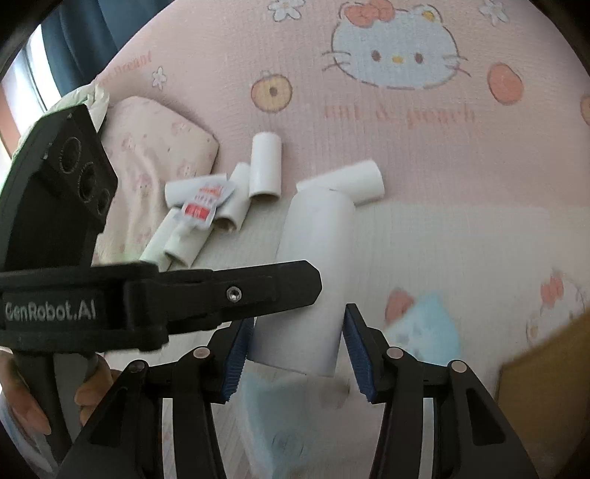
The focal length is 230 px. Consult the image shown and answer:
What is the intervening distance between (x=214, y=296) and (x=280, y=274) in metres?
0.027

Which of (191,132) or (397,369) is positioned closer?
(397,369)

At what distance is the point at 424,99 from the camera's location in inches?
8.99

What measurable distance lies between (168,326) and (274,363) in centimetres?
5.7

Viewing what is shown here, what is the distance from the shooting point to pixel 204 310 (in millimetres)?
59

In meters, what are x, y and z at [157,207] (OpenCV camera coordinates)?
(-0.187, -0.046, 0.269)

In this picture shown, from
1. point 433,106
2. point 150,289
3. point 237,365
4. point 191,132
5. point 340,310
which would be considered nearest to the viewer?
point 150,289

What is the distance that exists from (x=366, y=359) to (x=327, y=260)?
0.164ft

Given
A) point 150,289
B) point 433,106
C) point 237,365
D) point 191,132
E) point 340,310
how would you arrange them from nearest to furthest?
point 150,289
point 237,365
point 340,310
point 433,106
point 191,132

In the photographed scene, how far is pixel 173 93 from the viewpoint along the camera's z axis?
0.295 meters

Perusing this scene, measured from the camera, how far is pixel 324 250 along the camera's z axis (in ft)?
0.358

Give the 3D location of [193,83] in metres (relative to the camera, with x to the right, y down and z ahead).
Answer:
(-0.182, -0.285, 0.313)

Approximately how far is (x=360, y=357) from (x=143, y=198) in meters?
0.322

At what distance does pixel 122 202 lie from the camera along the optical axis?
0.822 ft

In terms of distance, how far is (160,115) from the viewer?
28.6cm

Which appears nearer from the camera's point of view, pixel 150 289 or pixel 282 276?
pixel 150 289

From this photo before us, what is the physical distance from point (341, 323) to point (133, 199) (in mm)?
309

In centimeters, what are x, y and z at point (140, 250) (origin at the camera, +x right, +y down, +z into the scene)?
(-18.9, 1.1, 23.4)

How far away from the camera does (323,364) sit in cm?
9.3

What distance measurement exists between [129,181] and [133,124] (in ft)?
0.326

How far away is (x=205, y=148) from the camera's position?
32.2 centimetres

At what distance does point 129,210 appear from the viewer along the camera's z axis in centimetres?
25.4

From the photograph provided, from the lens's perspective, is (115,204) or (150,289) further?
(115,204)
